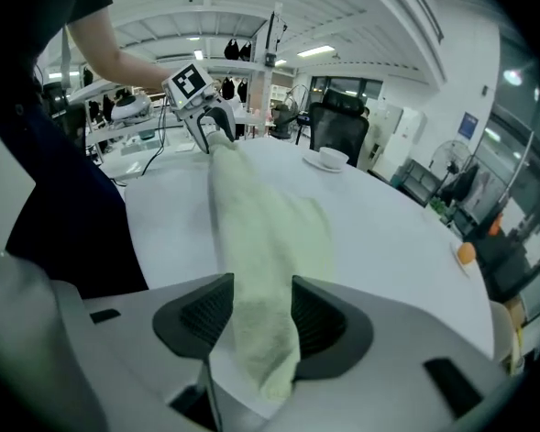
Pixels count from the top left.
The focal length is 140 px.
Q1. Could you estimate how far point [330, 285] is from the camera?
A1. Point [330, 285] sits about 8.6 cm away.

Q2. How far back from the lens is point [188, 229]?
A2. It's roughly 19.5 cm from the lens.

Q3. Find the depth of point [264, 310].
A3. It's roughly 13.3 cm from the lens.

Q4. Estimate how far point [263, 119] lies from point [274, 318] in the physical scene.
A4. I'd say 121.5 cm.

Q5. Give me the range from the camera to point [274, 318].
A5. It's about 13.3 cm away.

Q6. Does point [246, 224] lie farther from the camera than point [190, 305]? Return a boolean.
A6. True

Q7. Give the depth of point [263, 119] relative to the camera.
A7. That's 96.4 cm.

